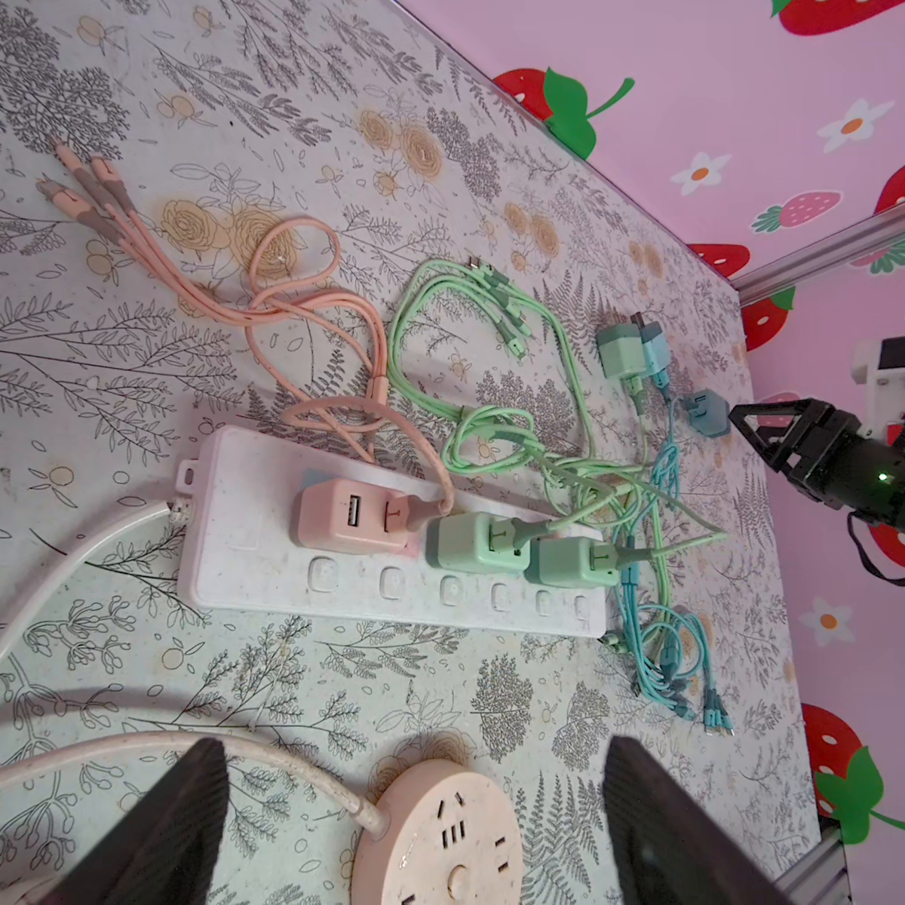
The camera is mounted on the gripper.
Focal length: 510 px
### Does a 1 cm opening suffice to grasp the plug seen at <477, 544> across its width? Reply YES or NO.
NO

